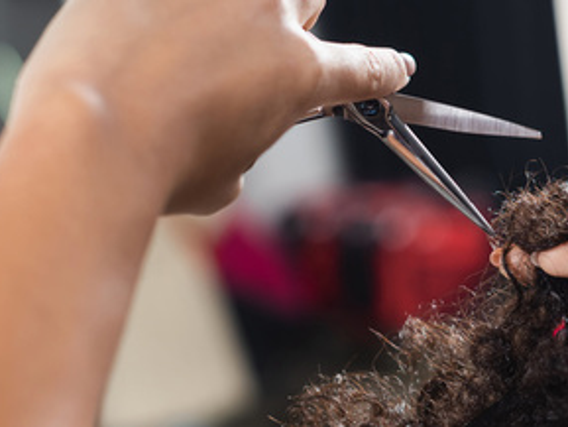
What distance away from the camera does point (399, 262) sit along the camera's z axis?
2.47 m

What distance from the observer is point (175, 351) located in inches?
93.5

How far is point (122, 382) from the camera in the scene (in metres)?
2.31

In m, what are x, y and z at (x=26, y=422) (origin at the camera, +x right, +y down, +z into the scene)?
(-0.10, 0.08, 0.41)

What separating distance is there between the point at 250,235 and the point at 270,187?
54cm

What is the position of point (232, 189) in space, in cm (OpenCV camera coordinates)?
(-3, -1, 55)

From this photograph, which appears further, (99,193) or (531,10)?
(531,10)

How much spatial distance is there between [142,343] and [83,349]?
1937 mm

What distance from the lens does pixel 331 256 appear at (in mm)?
2658

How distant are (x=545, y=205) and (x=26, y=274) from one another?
0.32 metres

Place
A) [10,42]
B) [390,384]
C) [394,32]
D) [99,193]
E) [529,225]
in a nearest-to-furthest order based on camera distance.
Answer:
[99,193]
[529,225]
[390,384]
[394,32]
[10,42]

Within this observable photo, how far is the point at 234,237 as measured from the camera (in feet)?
8.37

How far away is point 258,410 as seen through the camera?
8.57ft

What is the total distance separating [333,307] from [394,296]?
0.75 ft

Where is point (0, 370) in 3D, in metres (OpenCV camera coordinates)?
(-0.11, 0.06, 0.41)

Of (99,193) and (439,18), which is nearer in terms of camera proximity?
(99,193)

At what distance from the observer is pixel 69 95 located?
0.45 metres

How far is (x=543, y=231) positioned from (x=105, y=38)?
28 centimetres

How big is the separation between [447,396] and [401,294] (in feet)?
6.17

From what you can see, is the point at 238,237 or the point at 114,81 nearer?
the point at 114,81

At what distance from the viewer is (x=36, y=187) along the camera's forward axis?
17.2 inches

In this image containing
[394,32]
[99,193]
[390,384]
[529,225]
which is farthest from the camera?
[394,32]

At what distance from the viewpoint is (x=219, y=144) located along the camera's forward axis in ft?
1.63
